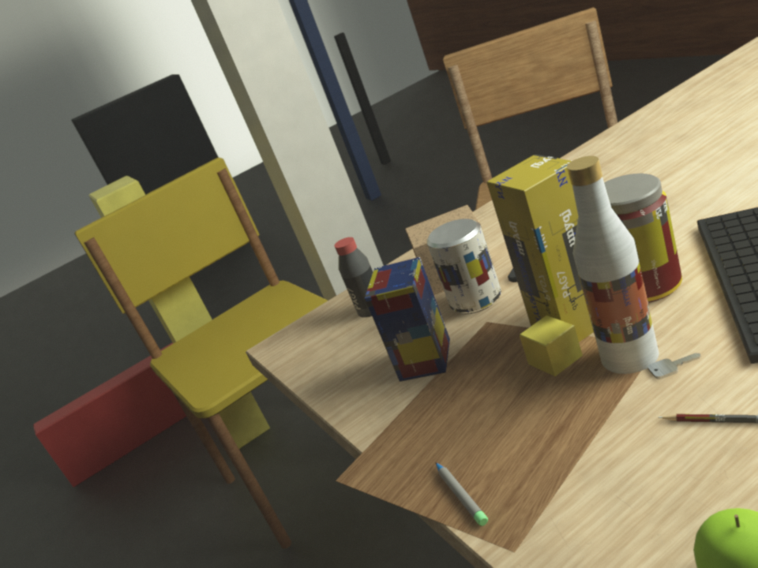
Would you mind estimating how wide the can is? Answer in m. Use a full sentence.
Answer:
The width across the can works out to 0.072 m.
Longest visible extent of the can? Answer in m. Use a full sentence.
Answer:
Taking its longest dimension, the can measures about 0.125 m.
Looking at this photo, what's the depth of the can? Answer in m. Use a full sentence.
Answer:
The distance from the camera to the can is 0.952 m.
